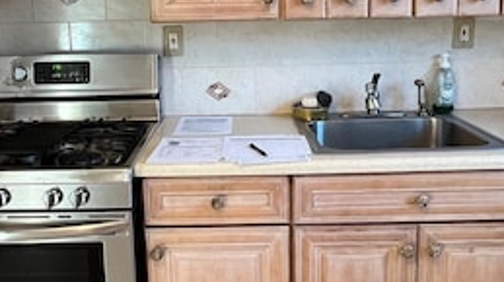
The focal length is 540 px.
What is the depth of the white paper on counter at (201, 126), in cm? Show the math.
Endpoints: (174, 126), (232, 126)
Actual span ≈ 22.3 cm
Apparent span = 232 − 174 = 58 px
Depth = focal length × actual span ÷ apparent span = 540 × 22.3 ÷ 58 = 207.6 cm
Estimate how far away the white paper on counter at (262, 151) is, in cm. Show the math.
Endpoints: (223, 150), (310, 147)
Actual span ≈ 28.2 cm
Apparent span = √((310 − 223)² + (150 − 147)²) = 87 px
Depth = focal length × actual span ÷ apparent span = 540 × 28.2 ÷ 87 = 175.0 cm
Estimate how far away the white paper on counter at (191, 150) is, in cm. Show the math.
Endpoints: (151, 152), (223, 151)
Actual span ≈ 23.3 cm
Apparent span = √((223 − 151)² + (152 − 151)²) = 72 px
Depth = focal length × actual span ÷ apparent span = 540 × 23.3 ÷ 72 = 174.8 cm
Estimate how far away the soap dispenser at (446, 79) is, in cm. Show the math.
Endpoints: (446, 53), (444, 113)
Actual span ≈ 24.2 cm
Apparent span = √((446 − 444)² + (113 − 53)²) = 60 px
Depth = focal length × actual span ÷ apparent span = 540 × 24.2 ÷ 60 = 217.8 cm
